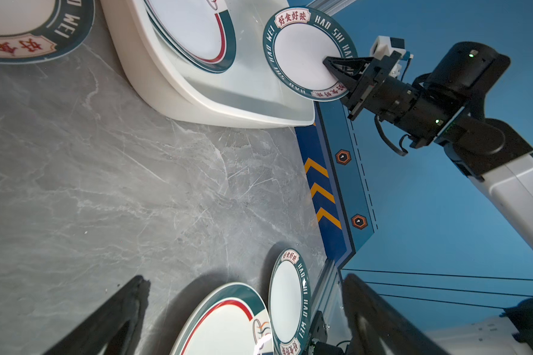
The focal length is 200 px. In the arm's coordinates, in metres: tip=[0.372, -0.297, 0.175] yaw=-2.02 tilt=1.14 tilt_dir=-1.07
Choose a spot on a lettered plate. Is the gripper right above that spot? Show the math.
Lettered plate: pixel (302, 53)
Where the gripper would land: (105, 272)
Offset right in the picture ≈ 0.188 m
Offset up in the picture ≈ 0.326 m
Picture right, in the arm's axes = (cos(yaw), sin(yaw)) = (cos(-2.02), sin(-2.02)) = (-0.434, -0.901)
Picture up, in the arm's axes = (-sin(yaw), cos(yaw)) = (0.901, -0.434)
Move = offset right × picture right + offset up × picture up = 0.188 × (-0.434, -0.901) + 0.326 × (0.901, -0.434) = (0.212, -0.311) m
New position = tip + move = (0.372, -0.297) + (0.212, -0.311) = (0.584, -0.608) m
Distance to move = √(0.212² + (-0.311)²) = 0.376 m
Lined up (within 0.02 m)? 0.376 ≥ 0.02, so no
